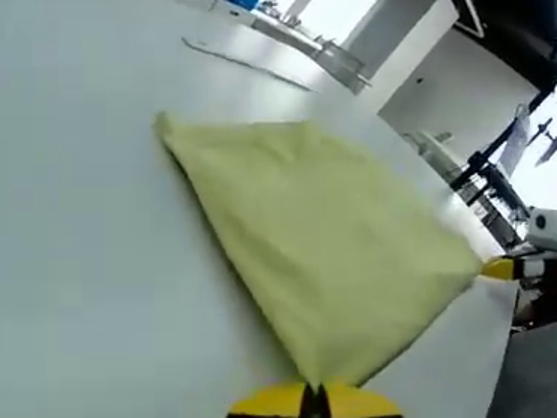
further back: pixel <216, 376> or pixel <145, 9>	pixel <145, 9>
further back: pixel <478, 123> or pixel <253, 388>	pixel <478, 123>
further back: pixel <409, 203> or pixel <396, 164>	pixel <396, 164>
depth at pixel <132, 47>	31.8 cm
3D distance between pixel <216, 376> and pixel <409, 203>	32.0 cm
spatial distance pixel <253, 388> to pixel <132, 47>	38.2 cm
